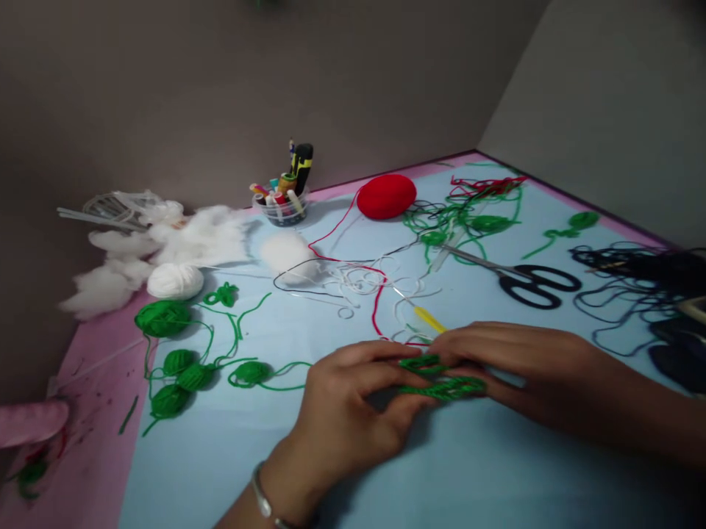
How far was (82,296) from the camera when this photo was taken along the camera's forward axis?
0.243m

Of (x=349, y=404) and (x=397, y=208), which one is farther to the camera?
(x=397, y=208)

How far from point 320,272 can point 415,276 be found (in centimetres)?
11.8

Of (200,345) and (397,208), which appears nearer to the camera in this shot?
(200,345)

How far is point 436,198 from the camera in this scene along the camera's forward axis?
17.42 inches

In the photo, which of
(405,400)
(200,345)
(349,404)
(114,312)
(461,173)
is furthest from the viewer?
(461,173)

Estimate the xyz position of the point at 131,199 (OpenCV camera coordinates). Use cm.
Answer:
(-36.8, -15.2, 30.1)

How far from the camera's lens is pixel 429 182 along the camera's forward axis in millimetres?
471

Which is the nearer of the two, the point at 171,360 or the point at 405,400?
the point at 405,400

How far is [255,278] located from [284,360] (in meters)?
0.160

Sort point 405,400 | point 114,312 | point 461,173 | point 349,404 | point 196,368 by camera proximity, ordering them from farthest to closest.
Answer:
point 461,173
point 114,312
point 196,368
point 405,400
point 349,404

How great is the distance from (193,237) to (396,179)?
1.117 ft

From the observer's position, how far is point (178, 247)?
32.0 cm

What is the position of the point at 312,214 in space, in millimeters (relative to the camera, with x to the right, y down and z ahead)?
(-76, -125, 434)

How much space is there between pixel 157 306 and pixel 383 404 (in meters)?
0.283

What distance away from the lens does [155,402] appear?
196 millimetres

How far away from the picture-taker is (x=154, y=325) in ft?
0.743

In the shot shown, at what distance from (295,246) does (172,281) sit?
18.5 centimetres

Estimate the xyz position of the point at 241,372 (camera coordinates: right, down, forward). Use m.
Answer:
(-0.117, 0.157, 0.226)

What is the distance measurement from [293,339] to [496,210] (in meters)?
0.382

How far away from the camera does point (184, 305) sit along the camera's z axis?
0.296 m

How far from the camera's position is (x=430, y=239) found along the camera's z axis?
36.7 centimetres

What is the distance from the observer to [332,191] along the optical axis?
481mm
